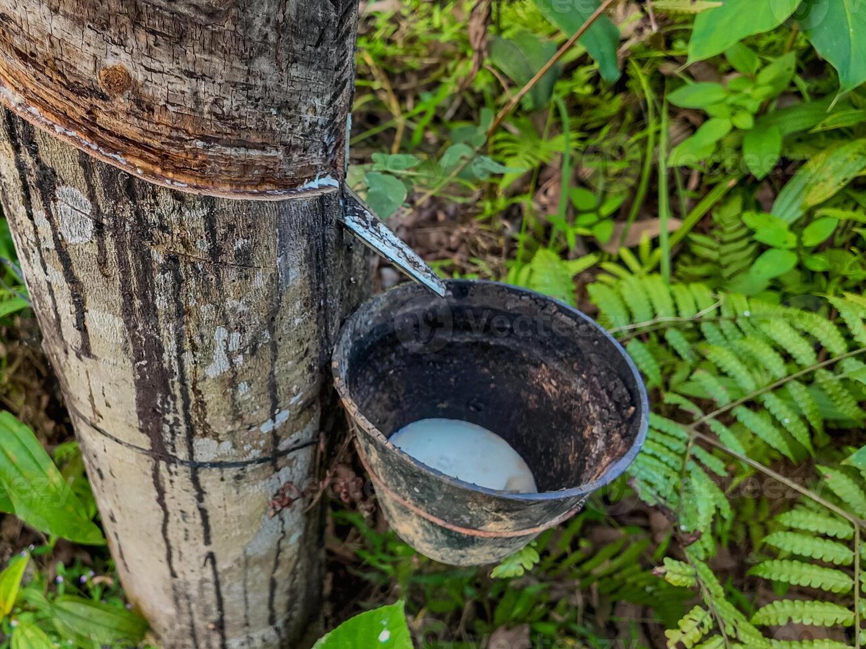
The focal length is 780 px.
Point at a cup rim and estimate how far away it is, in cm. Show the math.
Location: (465, 484)
Opposite edges: (333, 353), (645, 441)
Size in pixels = √((645 - 333)² + (441 - 353)²) = 324 px
Real size ≈ 14.0 cm
Distance = focal length × real size / size in pixels = 780 × 14.0 / 324 = 33.7 cm
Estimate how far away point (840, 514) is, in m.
0.47
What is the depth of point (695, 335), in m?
0.57
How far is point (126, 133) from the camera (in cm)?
26.8
